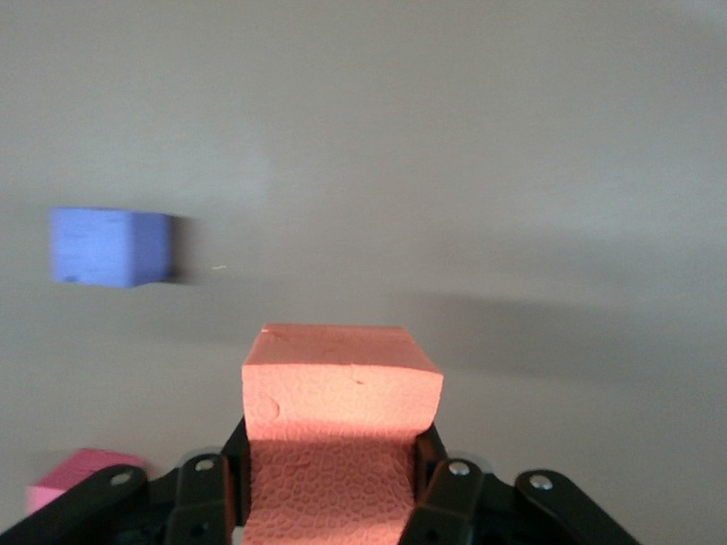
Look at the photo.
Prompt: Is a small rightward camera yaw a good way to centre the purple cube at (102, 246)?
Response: no

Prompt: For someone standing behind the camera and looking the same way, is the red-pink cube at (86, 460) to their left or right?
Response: left

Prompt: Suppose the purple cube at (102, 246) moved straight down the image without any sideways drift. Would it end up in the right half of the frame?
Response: no

